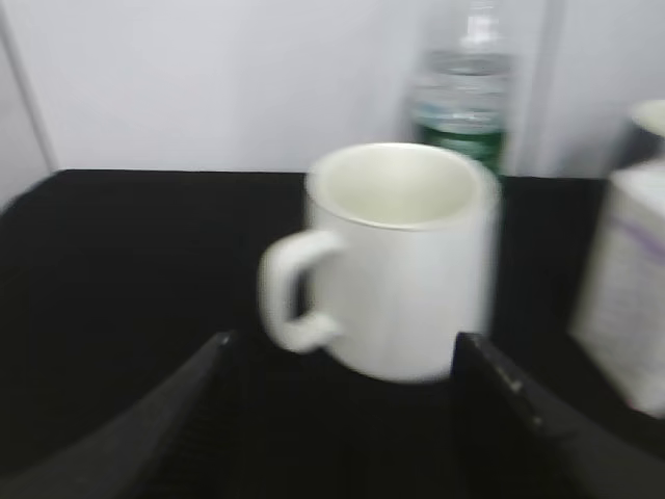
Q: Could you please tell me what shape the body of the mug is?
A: The body of the mug is roughly cylindrical.
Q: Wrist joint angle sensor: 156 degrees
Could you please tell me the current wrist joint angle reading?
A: It reads 156 degrees.
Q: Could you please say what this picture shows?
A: The picture shows a robot gripper's view of a white mug on a black surface, with a bottle behind it and a white box-like object to the right.
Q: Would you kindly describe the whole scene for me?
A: A white mug with its handle to the left stands on a black surface, with a clear bottle with a green label behind it. A white box-like object with purple markings is partly visible at the right edge, and dark gripper fingers reach in from the bottom. The background is pale and the picture is slightly blurry.
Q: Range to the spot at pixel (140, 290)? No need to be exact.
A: 30 cm
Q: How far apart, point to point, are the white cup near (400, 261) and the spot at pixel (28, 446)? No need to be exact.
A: 18 cm
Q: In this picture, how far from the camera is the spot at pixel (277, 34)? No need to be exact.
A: 38 cm
